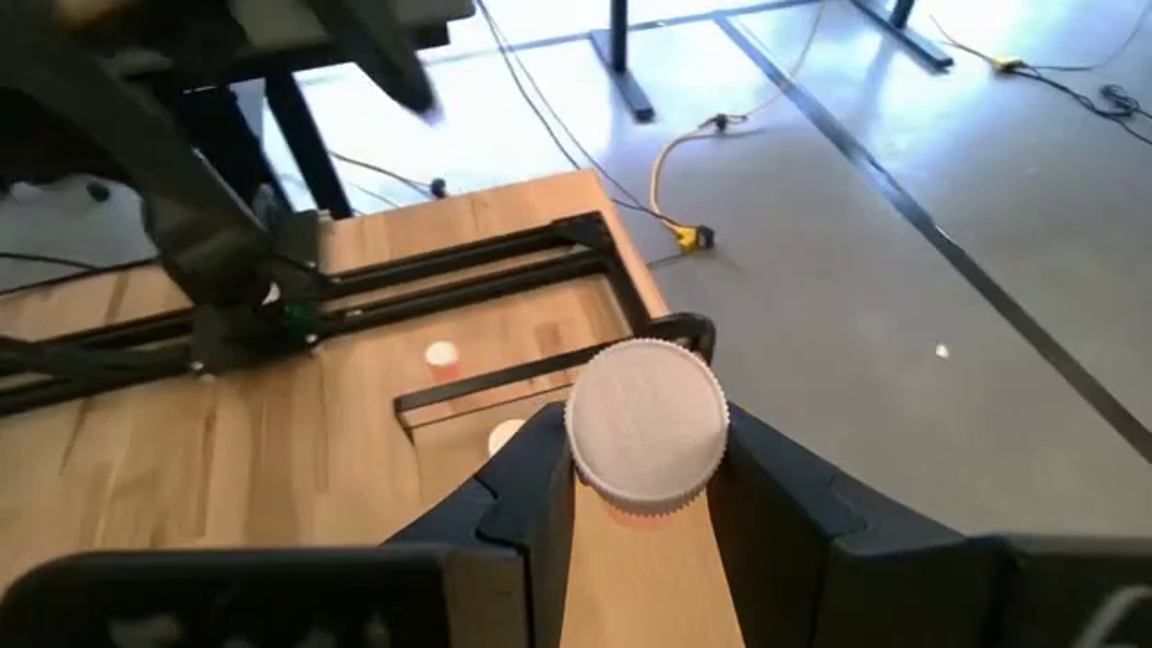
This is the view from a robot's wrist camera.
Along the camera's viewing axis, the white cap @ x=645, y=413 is 0.090 metres out.
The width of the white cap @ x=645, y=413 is 0.024 metres.
